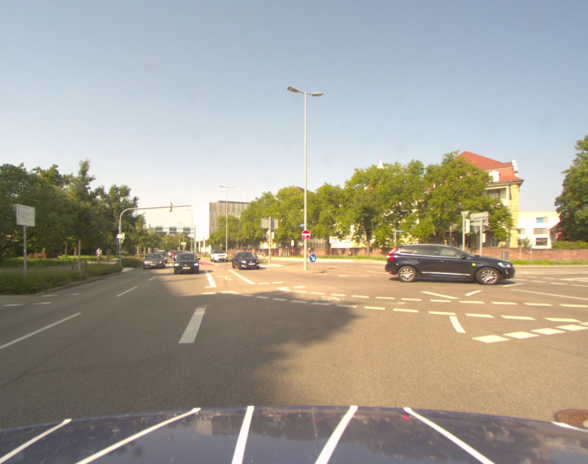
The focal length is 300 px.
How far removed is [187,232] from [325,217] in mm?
33563

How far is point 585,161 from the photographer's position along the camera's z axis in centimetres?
6220

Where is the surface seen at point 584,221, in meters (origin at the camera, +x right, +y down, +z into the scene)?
(60.62, -1.72, 75.09)

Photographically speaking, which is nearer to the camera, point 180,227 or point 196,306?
point 196,306

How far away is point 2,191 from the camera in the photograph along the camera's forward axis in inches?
767

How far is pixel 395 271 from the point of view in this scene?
1407 cm

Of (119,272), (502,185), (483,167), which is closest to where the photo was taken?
(119,272)

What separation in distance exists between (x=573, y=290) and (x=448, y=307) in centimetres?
650

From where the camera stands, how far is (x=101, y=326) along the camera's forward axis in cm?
627

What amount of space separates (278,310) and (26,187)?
23.2 m

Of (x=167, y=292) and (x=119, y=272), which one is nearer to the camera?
(x=167, y=292)

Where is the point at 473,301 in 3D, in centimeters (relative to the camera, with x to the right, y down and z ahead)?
(525, 211, 987)

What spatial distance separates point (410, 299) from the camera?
10.2m

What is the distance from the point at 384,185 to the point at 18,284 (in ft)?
186

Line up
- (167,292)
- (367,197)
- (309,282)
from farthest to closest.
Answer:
(367,197)
(309,282)
(167,292)

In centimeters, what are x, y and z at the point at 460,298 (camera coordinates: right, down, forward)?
(522, 217, 1054)

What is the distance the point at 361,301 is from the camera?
9.62 metres

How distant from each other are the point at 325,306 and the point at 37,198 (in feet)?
76.8

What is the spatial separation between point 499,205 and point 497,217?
264cm

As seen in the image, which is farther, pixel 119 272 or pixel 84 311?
pixel 119 272

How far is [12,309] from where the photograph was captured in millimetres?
7893

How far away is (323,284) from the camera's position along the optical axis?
14221 millimetres

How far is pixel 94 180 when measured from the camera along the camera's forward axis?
16.2 m
